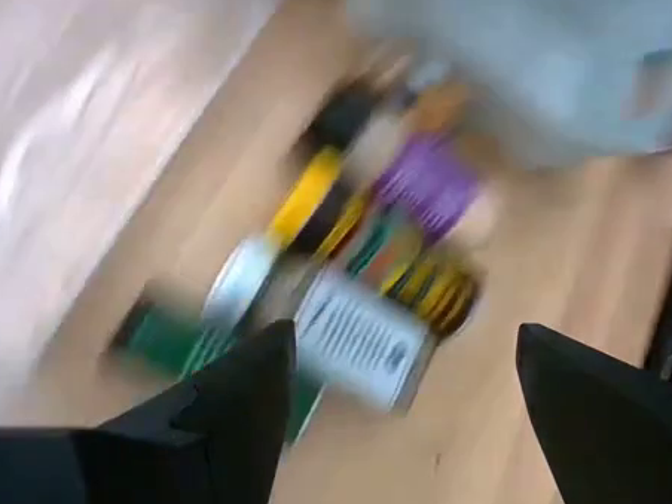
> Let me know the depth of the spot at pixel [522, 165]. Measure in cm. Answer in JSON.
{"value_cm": 31.5}
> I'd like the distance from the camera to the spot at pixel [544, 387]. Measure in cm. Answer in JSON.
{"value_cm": 9.0}
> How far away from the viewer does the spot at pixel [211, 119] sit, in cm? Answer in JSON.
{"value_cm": 24.9}
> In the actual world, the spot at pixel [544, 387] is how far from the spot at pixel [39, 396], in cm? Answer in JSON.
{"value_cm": 20.9}
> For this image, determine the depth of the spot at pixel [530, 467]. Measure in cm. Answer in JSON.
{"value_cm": 29.8}
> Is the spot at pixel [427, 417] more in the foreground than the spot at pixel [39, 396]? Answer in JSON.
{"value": false}
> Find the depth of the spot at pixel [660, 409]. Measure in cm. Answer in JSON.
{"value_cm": 6.4}
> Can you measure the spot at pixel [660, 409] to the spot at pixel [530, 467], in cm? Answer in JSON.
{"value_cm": 27.3}
